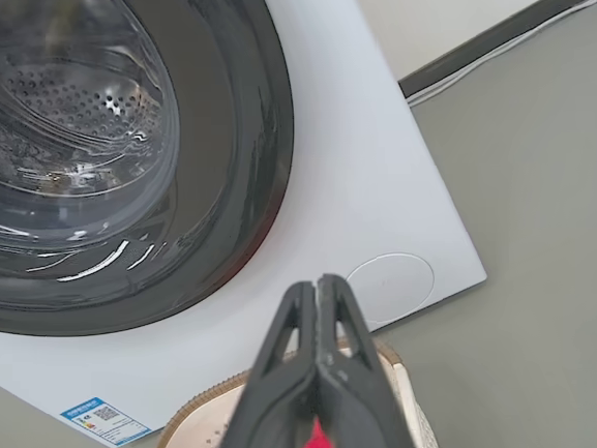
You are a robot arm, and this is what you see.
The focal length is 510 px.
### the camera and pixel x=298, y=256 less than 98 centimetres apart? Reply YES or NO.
YES

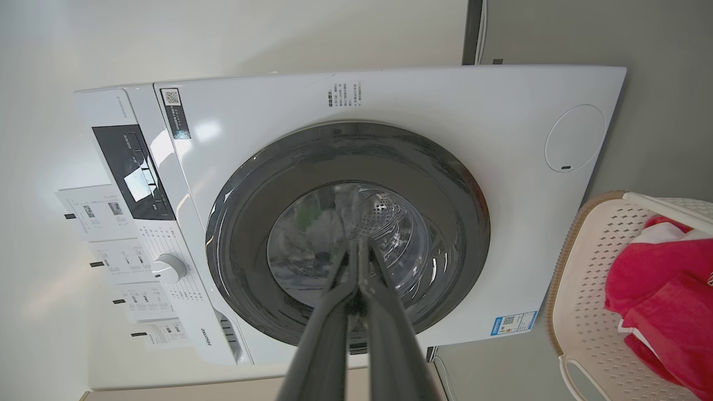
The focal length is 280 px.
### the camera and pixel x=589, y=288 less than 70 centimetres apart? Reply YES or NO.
YES

